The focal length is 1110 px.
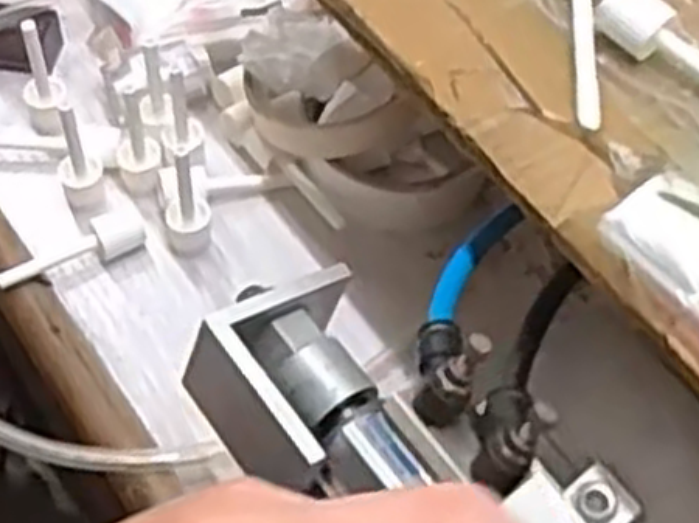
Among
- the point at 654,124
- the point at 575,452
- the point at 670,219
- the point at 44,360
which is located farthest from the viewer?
the point at 44,360

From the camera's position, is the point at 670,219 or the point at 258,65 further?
the point at 258,65

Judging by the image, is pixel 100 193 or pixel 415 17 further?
pixel 100 193

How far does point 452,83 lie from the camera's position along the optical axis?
14.30 inches

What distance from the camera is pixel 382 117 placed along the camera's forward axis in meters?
0.466

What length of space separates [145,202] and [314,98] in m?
0.089

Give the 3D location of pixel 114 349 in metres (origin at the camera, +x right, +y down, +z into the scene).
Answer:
(-0.097, 0.036, 0.458)

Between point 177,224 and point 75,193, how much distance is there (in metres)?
0.053

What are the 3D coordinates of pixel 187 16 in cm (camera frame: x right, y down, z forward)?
(-7.6, -11.5, 51.0)

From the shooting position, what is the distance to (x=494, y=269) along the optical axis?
1.609 feet

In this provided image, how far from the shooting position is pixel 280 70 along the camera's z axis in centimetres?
47.8

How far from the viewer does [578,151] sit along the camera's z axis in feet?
1.147

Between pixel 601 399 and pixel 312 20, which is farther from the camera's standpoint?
pixel 312 20

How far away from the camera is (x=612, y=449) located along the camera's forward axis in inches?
15.28

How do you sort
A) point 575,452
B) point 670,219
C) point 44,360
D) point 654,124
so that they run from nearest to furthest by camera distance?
point 670,219 < point 654,124 < point 575,452 < point 44,360

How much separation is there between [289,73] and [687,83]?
0.178 metres

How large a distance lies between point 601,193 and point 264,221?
0.629ft

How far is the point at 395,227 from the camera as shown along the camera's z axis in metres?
0.482

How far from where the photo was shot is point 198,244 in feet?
1.588

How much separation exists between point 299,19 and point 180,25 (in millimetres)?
58

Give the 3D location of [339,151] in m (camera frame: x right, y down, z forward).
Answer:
(-0.004, -0.047, 0.472)

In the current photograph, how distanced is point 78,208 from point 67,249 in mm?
26

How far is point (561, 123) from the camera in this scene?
35.2 cm
